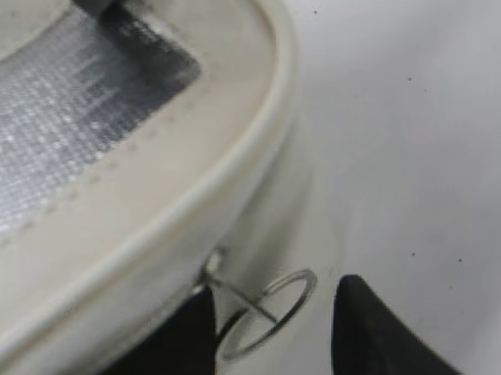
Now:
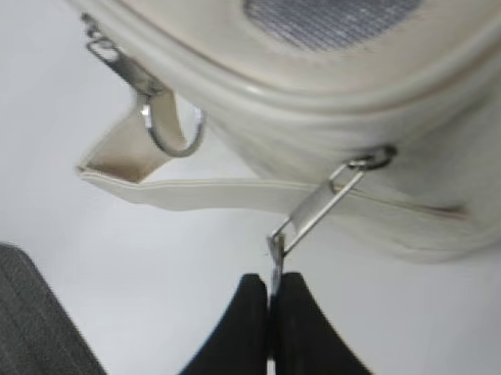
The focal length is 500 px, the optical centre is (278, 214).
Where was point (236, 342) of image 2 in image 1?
on the gripper
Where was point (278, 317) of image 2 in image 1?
on the gripper
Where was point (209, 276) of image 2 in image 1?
out of view
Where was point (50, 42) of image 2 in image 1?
out of view
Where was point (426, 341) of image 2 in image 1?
out of view
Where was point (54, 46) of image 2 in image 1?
out of view
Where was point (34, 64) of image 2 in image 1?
out of view
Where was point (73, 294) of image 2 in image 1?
out of view
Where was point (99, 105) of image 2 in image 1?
out of view
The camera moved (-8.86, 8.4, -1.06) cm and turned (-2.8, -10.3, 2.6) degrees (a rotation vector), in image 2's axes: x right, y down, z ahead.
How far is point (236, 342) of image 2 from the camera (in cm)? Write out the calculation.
In image 1: it moves with the camera, so can't triangulate
Depth ≈ 8.8 cm
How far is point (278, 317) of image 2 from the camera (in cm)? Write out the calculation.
In image 1: it moves with the camera, so can't triangulate
Depth ≈ 10.1 cm
